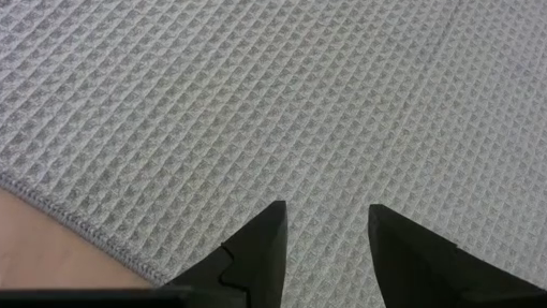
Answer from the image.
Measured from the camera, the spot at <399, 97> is 194 millimetres away.
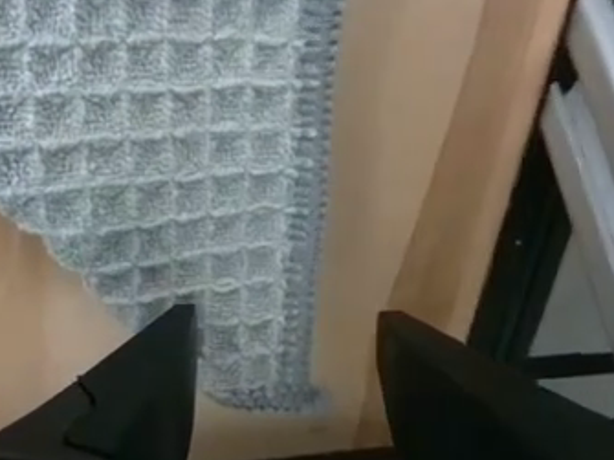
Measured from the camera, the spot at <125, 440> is 61 millimetres away.
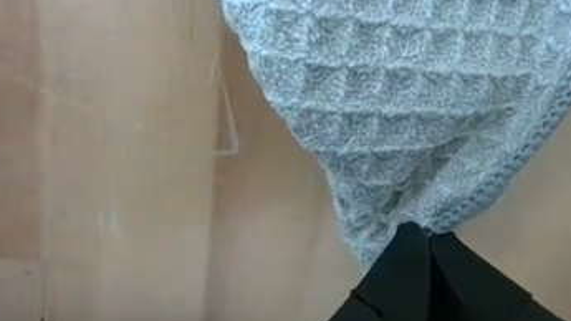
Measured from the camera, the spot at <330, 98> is 92 millimetres away.
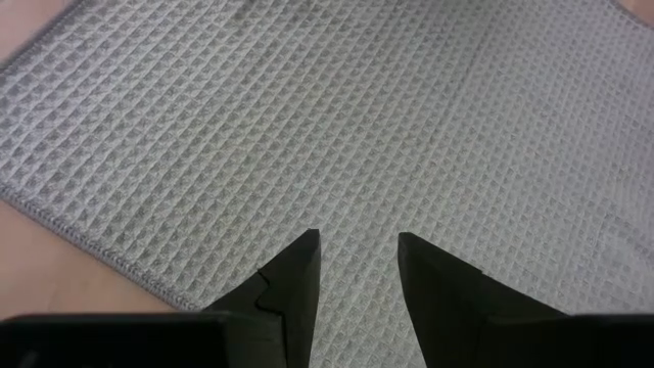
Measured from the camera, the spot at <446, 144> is 198 millimetres away.
